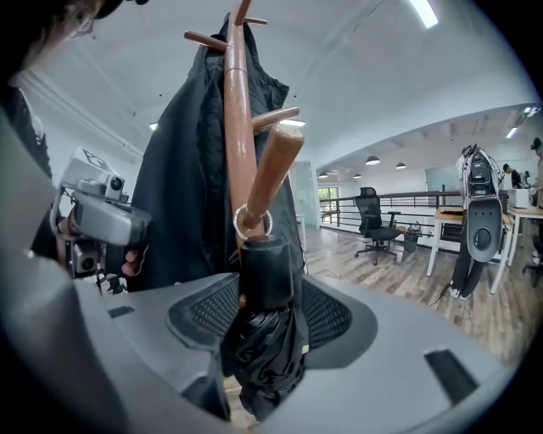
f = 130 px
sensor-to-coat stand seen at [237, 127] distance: 12.1 cm
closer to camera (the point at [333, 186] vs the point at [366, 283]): The point at [366, 283]
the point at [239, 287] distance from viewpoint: 10.1 cm
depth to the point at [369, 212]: 184.0 cm
